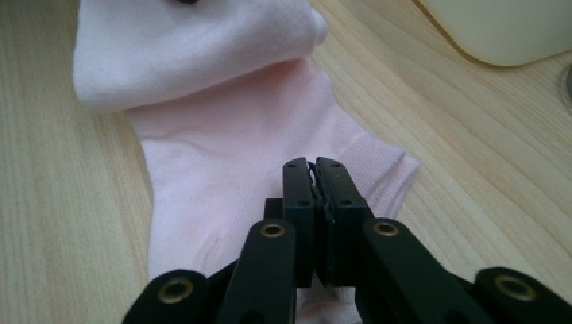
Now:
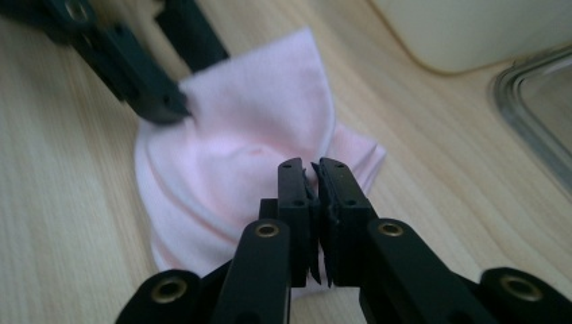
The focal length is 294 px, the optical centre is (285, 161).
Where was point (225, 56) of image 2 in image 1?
moved
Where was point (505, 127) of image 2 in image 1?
out of view
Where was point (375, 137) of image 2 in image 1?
[421, 144]
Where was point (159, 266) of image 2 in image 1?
hidden
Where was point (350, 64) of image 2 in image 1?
[387, 62]
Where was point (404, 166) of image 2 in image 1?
[456, 178]
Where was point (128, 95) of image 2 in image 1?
moved
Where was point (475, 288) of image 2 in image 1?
on the gripper
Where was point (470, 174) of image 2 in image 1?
[541, 186]
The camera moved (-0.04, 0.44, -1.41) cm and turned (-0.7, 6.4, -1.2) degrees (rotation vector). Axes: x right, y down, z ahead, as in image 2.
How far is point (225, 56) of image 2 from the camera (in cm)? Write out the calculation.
In image 1: it moved, so can't triangulate
Depth: about 13.3 cm
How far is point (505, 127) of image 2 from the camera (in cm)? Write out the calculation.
In image 1: out of view, so can't triangulate
Depth: about 16.8 cm
